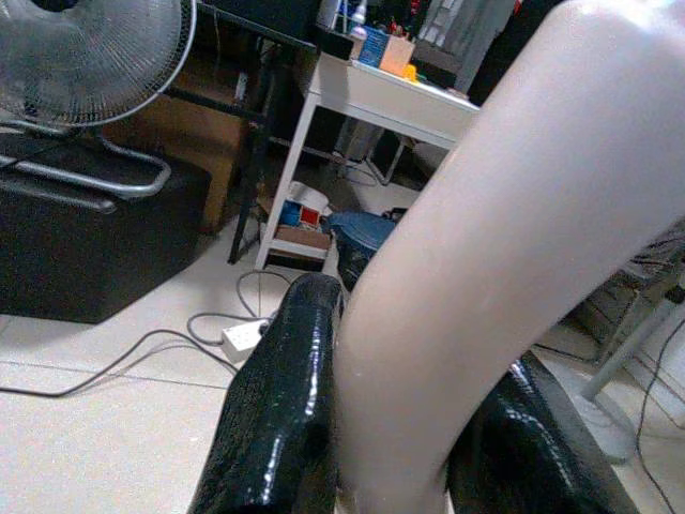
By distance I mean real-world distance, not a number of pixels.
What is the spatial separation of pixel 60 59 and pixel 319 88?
19.92 inches

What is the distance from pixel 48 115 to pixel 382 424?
87.5 cm

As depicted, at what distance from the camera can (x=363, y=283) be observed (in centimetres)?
6.7

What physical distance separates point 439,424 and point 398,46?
3.723 ft

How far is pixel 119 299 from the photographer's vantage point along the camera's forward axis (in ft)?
2.963

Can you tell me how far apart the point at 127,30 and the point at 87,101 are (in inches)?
5.37

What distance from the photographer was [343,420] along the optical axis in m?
0.065

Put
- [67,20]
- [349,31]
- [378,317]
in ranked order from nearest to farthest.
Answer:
[378,317] < [67,20] < [349,31]

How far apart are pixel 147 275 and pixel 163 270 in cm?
5.7

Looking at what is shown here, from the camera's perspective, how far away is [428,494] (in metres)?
0.065

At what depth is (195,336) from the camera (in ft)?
3.085

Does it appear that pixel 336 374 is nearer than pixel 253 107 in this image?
Yes

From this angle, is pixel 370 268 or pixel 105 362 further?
pixel 105 362

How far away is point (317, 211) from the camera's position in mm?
1284

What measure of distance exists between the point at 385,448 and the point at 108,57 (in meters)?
0.832

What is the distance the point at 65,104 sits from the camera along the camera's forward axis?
2.384 ft

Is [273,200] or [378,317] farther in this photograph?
[273,200]

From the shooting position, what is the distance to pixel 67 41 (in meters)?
0.693

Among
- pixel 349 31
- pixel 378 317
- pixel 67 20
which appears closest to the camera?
pixel 378 317

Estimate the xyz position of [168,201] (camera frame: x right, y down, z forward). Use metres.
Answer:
(-0.359, -0.104, 0.899)

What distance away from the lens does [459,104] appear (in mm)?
1095

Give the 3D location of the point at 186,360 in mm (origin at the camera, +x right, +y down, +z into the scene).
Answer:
(-316, 222, 885)

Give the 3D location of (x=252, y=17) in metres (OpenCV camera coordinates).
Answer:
(-0.189, -0.499, 0.916)
